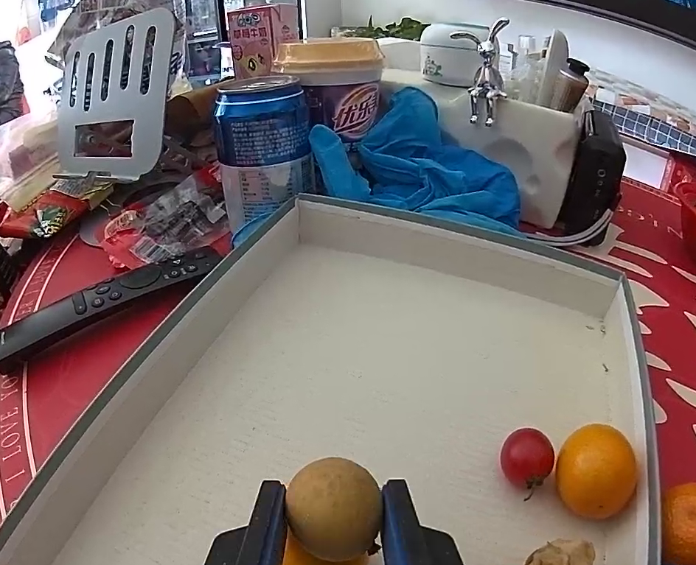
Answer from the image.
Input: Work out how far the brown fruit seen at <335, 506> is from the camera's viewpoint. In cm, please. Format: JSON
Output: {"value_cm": 9.7}
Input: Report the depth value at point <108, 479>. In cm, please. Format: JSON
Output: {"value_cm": 15.5}
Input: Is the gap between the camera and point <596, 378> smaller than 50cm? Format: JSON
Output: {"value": true}
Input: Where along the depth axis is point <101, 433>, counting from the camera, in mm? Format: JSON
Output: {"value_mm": 151}
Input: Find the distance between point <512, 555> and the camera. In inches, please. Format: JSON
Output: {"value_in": 5.2}
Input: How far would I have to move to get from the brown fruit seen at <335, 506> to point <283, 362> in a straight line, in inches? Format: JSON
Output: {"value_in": 4.7}
